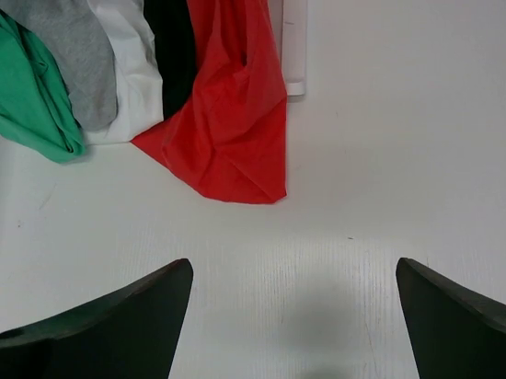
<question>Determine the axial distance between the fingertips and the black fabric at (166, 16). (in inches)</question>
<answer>13 in</answer>
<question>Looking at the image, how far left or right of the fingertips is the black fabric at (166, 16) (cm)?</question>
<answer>left by 13 cm</answer>
